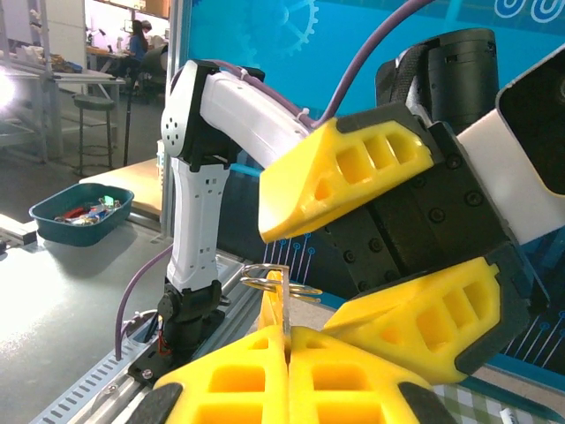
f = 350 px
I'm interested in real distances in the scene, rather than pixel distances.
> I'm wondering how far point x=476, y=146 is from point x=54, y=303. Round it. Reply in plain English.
As the crow flies, point x=54, y=303 to point x=476, y=146 is 73 cm.
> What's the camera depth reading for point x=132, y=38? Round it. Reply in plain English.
The camera sees point x=132, y=38 at a depth of 387 cm.
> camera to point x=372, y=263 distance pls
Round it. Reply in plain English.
From the viewpoint of this photo, point x=372, y=263 is 16 cm away.
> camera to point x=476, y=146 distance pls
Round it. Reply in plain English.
The distance from the camera to point x=476, y=146 is 13 cm.
